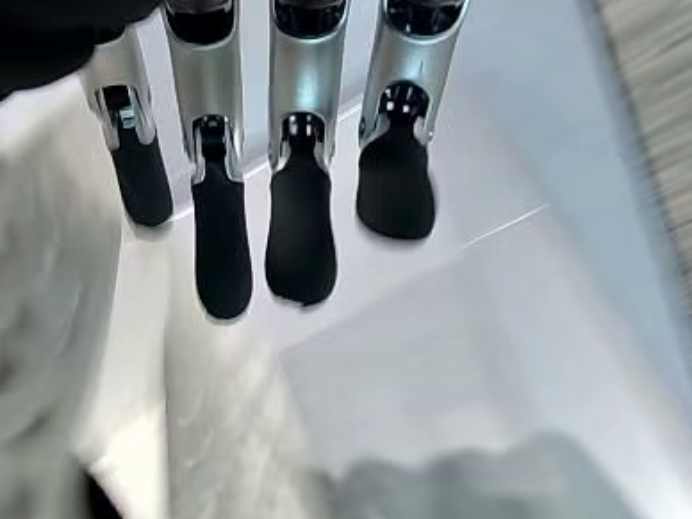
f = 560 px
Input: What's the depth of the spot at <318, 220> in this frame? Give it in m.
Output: 0.140m
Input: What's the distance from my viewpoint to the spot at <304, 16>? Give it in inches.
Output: 4.8in
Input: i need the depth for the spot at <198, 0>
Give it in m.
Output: 0.118m
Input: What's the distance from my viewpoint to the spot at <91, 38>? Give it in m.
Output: 0.059m
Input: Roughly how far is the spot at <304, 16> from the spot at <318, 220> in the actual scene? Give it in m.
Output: 0.046m
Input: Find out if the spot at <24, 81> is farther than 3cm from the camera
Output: Yes
